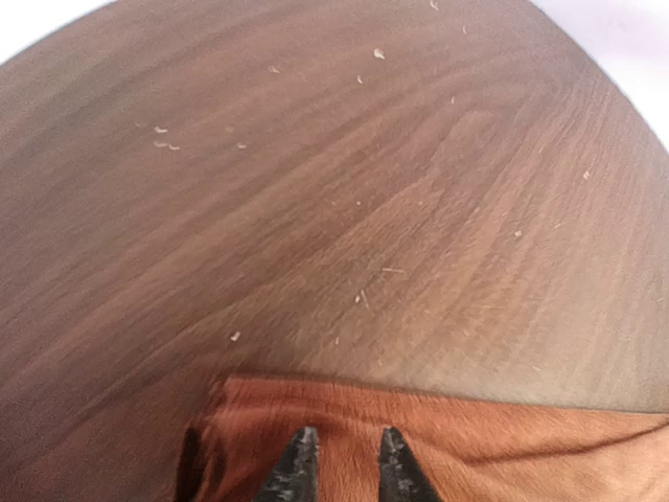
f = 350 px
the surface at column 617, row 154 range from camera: 245 millimetres
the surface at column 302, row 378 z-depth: 125 millimetres
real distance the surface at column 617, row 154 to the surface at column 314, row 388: 323 millimetres
